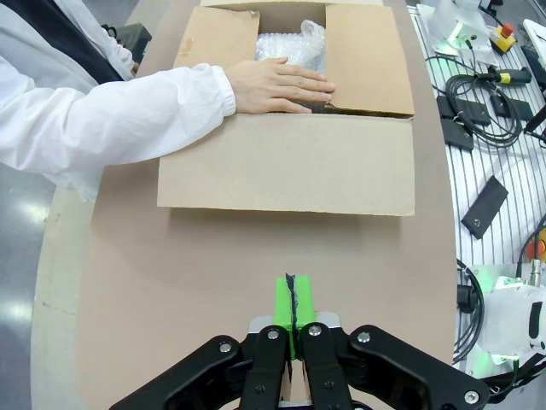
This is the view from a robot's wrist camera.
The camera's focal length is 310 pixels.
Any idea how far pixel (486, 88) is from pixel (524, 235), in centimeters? 41.0
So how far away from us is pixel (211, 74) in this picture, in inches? 14.2
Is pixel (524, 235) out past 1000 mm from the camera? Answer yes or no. no
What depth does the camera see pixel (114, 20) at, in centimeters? 199.1
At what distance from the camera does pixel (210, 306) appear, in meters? 0.417
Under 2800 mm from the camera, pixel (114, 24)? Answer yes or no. yes
